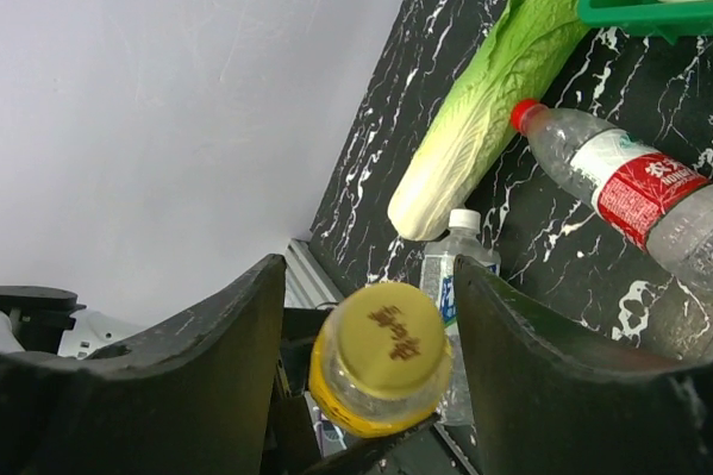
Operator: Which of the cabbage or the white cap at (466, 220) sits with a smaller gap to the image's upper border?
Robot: the cabbage
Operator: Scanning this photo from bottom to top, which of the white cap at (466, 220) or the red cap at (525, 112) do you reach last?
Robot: the red cap
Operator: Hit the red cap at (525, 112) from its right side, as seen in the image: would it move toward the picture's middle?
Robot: yes
